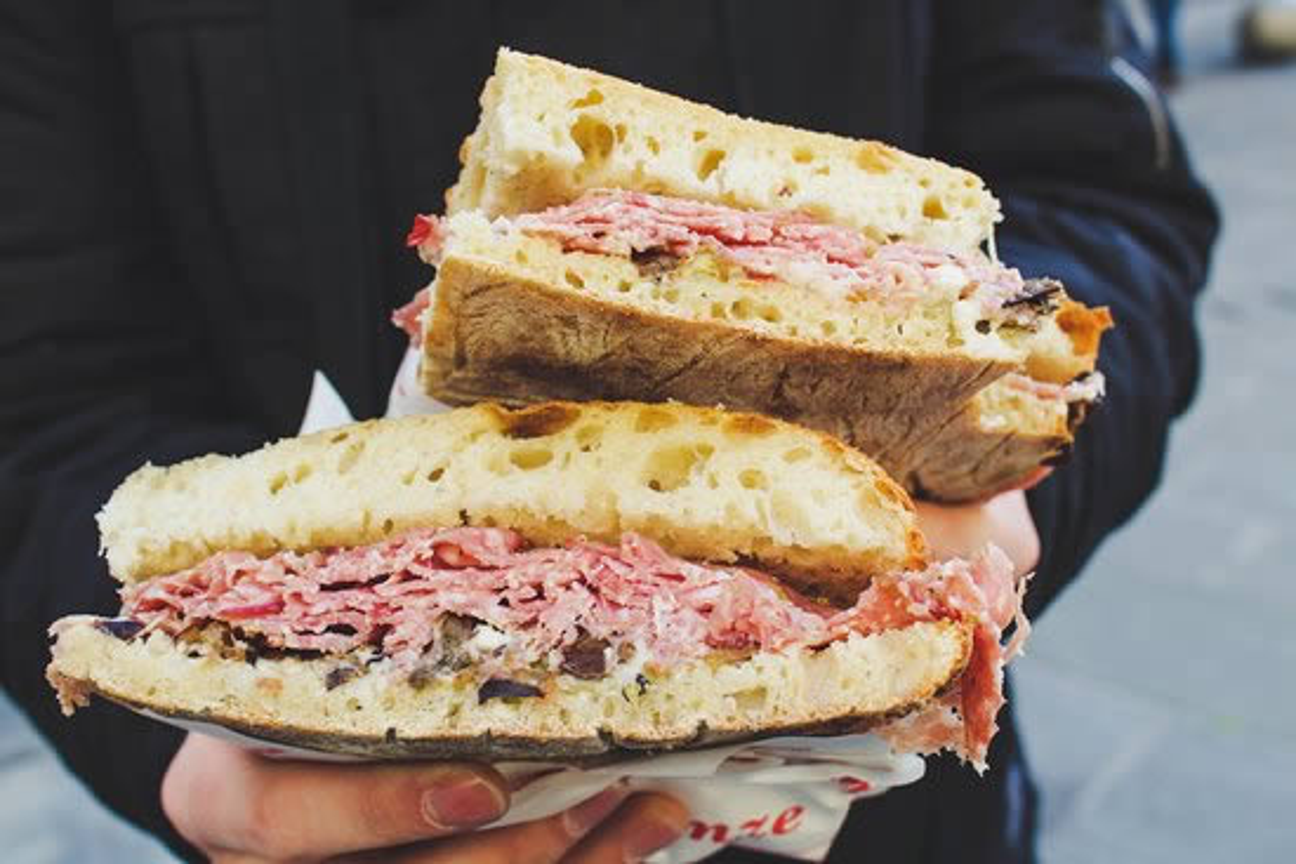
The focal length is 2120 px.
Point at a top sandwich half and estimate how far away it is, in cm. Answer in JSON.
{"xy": [743, 283], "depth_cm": 37.4}
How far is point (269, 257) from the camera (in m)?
0.488
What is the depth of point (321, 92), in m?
0.471
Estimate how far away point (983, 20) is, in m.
0.518
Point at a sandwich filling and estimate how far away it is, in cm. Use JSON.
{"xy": [559, 613], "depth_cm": 36.2}
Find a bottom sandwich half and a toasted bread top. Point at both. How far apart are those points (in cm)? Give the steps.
Bottom sandwich half: pixel (545, 589), depth ≈ 36.6 cm
Toasted bread top: pixel (538, 488), depth ≈ 37.5 cm
Offset across the image ≈ 1.7 cm
Depth offset = 37.5 − 36.6 = 0.9 cm
Straight-line distance = √(offset across the image² + depth offset²) = √(1.7² + 0.9²) = 1.9 cm
